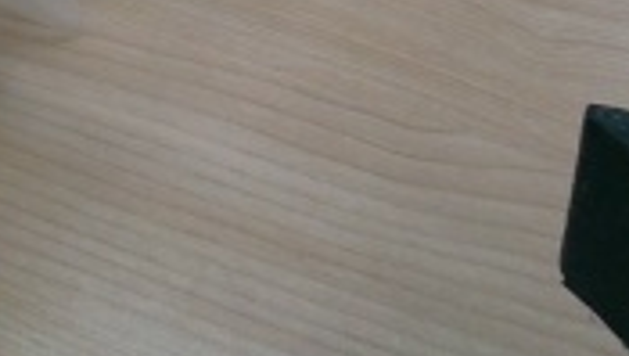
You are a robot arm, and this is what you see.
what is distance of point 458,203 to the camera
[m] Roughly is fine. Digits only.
0.21
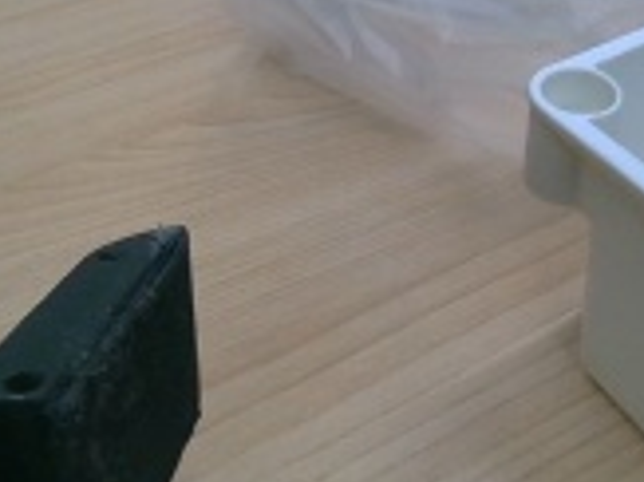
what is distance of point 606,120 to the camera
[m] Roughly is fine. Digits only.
0.17
